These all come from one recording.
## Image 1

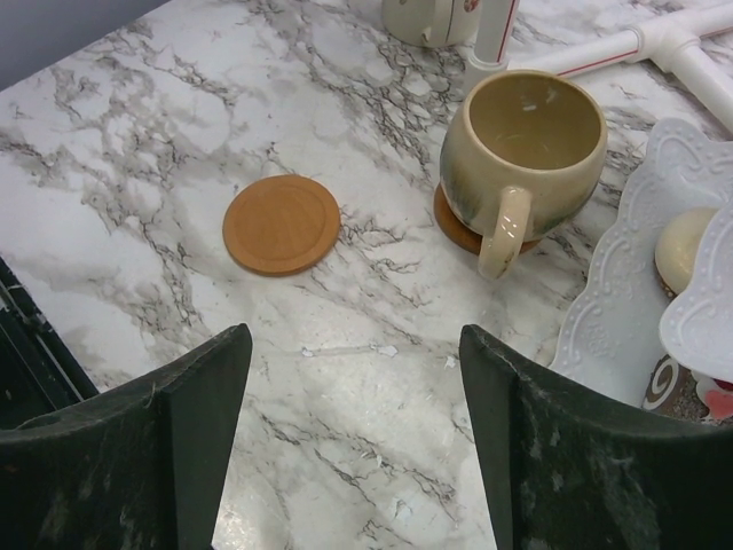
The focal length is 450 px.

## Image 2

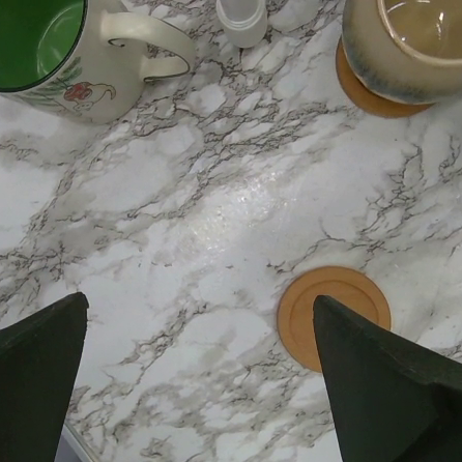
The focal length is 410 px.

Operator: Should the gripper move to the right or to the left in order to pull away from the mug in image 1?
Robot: Left.
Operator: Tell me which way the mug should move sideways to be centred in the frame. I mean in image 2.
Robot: Right.
